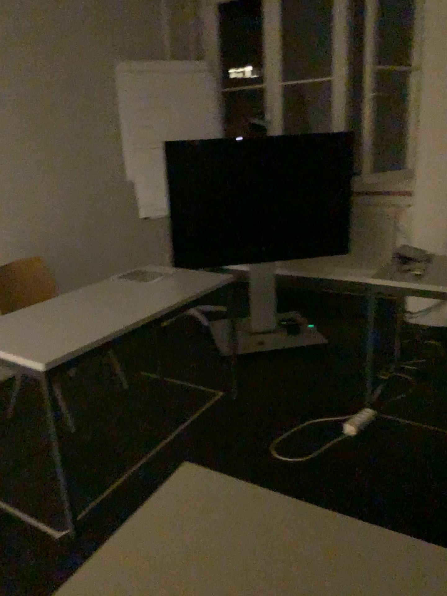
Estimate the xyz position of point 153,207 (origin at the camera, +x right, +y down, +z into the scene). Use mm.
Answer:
(-503, -616, 3645)

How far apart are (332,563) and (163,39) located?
4.27 meters

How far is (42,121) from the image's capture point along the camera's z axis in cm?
322

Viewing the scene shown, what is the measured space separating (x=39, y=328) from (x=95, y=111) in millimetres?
2167

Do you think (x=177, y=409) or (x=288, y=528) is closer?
(x=288, y=528)

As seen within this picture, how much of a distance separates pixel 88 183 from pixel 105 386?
1.51 m

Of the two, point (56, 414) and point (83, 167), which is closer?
point (56, 414)

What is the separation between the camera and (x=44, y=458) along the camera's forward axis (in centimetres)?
235

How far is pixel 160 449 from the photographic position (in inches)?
94.8

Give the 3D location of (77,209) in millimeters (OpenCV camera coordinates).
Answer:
(-1039, -584, 3555)

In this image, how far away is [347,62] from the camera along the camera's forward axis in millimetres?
3766

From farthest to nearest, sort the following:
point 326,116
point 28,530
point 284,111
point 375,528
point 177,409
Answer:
point 284,111, point 326,116, point 177,409, point 28,530, point 375,528

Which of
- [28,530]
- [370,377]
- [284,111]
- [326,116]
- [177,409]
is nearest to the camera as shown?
[28,530]

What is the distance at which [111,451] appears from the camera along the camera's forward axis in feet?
7.89

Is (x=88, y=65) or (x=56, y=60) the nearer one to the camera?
(x=56, y=60)

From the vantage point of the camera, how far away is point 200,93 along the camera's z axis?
12.2ft

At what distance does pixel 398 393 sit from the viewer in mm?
2785

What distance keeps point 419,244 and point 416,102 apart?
1.08 meters

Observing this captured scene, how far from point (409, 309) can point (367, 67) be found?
1.83 m

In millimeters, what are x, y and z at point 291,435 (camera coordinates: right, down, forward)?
(335, 703, 2436)

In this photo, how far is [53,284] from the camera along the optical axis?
3.33 meters

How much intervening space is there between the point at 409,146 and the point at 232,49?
6.07ft

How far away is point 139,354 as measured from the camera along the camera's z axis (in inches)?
135
